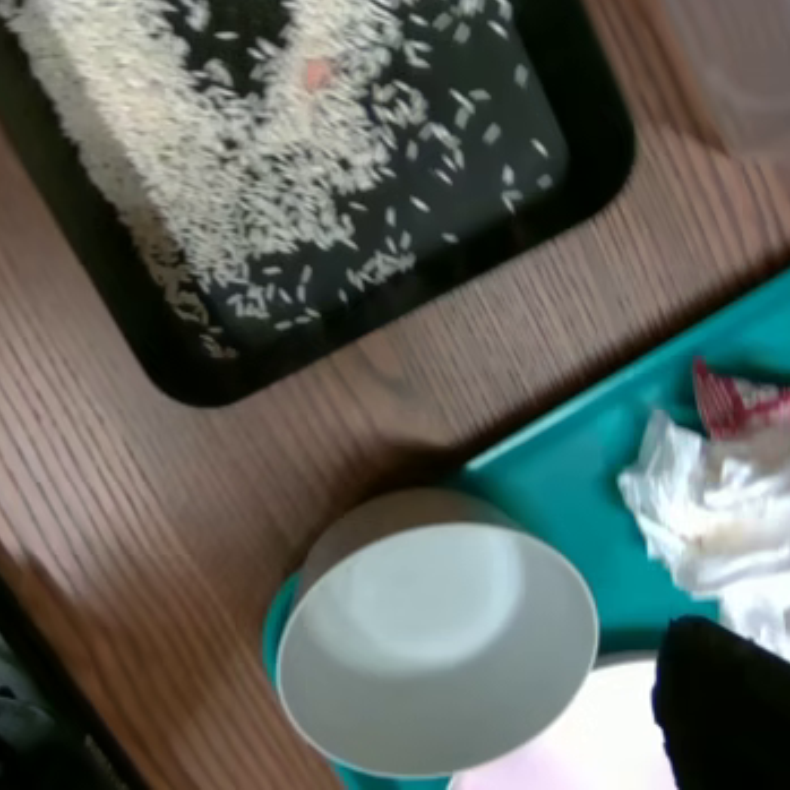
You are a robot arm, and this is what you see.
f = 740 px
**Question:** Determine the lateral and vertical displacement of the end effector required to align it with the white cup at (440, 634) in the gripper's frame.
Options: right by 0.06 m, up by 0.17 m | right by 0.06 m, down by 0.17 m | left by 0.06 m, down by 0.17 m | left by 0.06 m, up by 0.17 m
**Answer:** right by 0.06 m, down by 0.17 m

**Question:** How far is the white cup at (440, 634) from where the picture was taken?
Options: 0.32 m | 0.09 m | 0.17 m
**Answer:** 0.32 m

